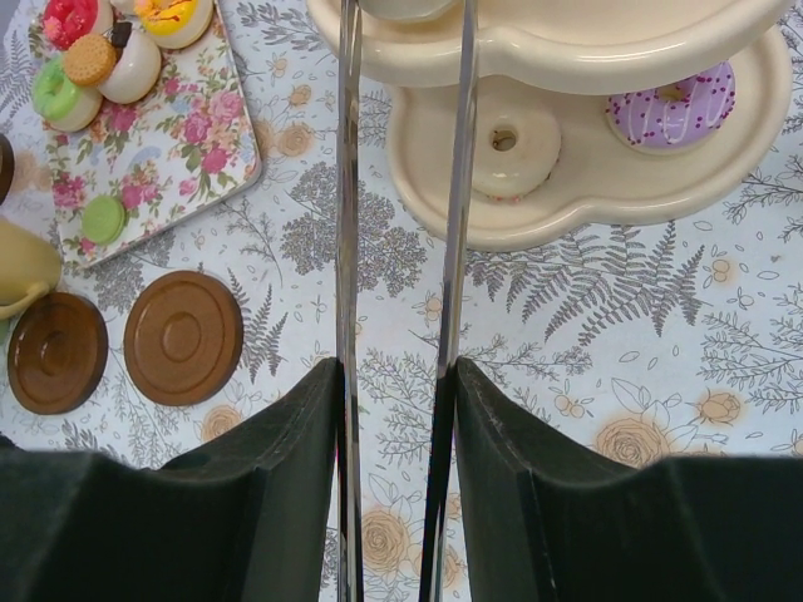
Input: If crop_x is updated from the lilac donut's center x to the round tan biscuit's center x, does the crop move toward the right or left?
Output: left
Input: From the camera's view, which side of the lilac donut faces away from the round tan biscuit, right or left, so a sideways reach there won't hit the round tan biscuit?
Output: right
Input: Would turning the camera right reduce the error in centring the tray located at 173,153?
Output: no
